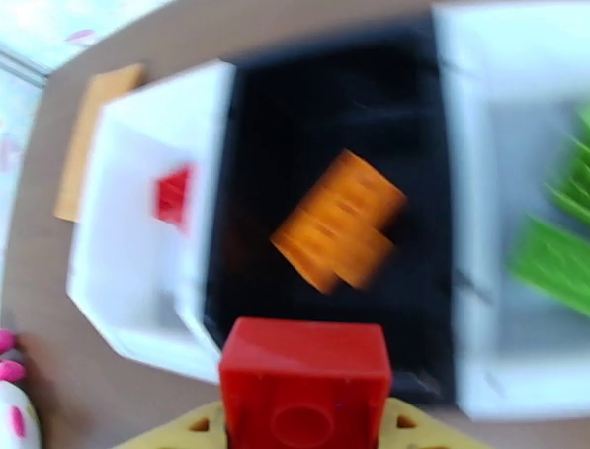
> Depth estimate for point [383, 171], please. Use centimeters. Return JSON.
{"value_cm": 24.2}
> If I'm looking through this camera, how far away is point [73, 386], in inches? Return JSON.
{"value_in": 13.9}
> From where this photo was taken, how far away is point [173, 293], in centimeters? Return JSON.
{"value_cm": 30.4}
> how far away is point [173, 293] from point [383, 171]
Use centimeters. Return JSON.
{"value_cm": 17.9}
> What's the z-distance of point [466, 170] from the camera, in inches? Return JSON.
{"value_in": 5.7}
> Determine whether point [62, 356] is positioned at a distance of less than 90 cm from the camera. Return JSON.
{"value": true}
